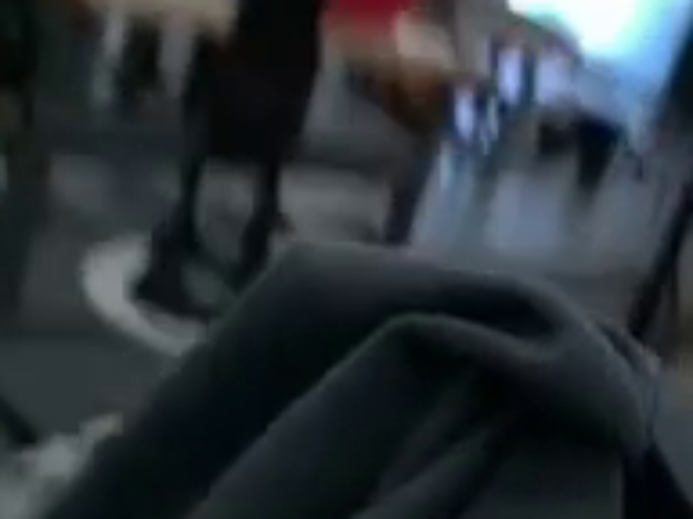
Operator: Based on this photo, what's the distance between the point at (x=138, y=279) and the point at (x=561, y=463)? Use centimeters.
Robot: I'd say 185.4 cm.
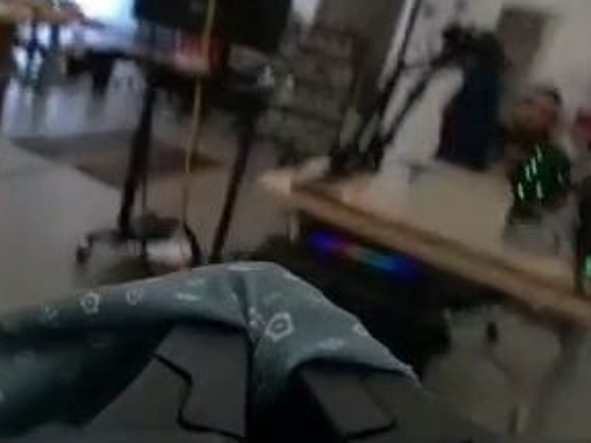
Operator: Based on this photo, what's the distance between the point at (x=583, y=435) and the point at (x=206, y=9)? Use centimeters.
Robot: I'd say 219.1 cm.
